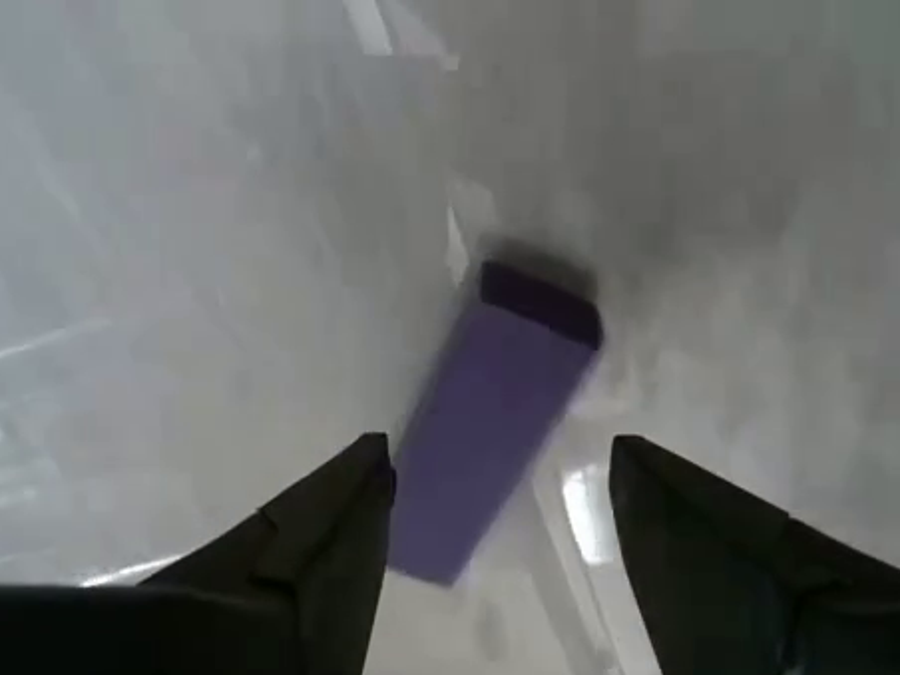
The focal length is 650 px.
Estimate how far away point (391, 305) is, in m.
0.129
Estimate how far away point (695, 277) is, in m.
0.118
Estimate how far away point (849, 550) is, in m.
0.068
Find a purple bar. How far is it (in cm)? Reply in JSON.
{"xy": [524, 345], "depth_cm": 11.4}
